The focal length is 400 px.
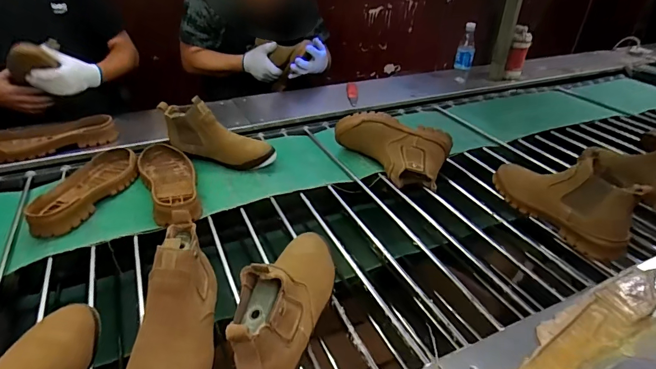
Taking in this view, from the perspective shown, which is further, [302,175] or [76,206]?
[302,175]

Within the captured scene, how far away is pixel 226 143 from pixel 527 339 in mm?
727

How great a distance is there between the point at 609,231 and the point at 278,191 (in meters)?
0.640

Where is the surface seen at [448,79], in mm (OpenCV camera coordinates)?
(470, -411, 1551)

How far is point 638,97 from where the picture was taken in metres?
1.487

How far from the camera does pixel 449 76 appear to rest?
1558 mm

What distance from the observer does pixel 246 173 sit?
0.960 m

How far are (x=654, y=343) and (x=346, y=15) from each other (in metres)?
2.447

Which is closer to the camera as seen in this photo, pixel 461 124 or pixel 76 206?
pixel 76 206

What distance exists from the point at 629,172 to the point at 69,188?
48.64 inches

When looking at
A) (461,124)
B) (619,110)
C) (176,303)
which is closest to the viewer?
(176,303)

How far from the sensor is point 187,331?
511 millimetres

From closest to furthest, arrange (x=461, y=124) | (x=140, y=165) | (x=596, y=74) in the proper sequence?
(x=140, y=165) < (x=461, y=124) < (x=596, y=74)

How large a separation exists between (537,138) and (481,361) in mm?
834

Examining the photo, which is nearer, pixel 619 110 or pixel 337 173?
pixel 337 173

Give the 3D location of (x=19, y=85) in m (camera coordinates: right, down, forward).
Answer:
(-0.838, -0.268, 1.081)

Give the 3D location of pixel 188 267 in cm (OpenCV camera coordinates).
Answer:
(-18.6, 11.0, 53.0)

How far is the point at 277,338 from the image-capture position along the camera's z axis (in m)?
0.485

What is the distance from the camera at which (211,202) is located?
858mm

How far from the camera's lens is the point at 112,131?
1.026 metres

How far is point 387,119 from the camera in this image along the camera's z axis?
1.007 m

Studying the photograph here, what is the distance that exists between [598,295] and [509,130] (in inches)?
27.88

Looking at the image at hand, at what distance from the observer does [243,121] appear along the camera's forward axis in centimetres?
117.1
